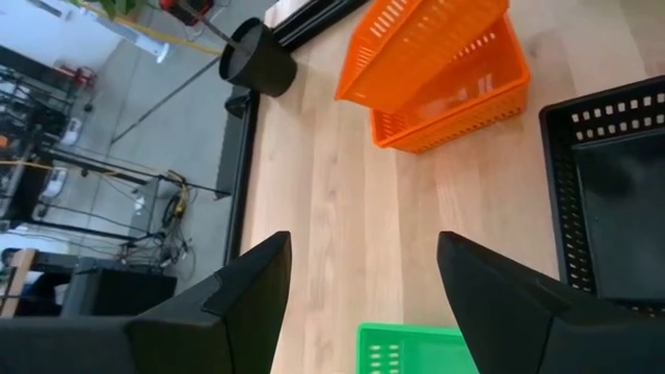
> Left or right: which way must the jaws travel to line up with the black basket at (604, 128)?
The black basket at (604, 128) lies to the gripper's right.
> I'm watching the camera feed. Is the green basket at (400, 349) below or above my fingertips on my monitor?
In the photo, the green basket at (400, 349) is below the fingertips.
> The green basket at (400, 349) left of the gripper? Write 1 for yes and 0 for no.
0
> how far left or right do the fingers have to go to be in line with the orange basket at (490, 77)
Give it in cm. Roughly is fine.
The lateral move that lines the hand up with the orange basket at (490, 77) is 15 cm right.
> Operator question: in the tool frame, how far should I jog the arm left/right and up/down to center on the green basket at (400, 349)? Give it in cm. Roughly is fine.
Aligning the claw with the green basket at (400, 349) in gripper coordinates takes 5 cm right and 20 cm down.
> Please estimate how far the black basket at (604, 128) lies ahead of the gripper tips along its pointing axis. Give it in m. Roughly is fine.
The along-axis distance from the fingertips to the black basket at (604, 128) works out to 0.17 m.
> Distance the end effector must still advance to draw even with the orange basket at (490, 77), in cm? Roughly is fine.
Looking down the gripper's axis, the fingertips are behind the orange basket at (490, 77) by 28 cm.
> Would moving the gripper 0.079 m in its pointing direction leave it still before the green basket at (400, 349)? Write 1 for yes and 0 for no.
1
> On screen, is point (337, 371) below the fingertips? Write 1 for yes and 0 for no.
1.
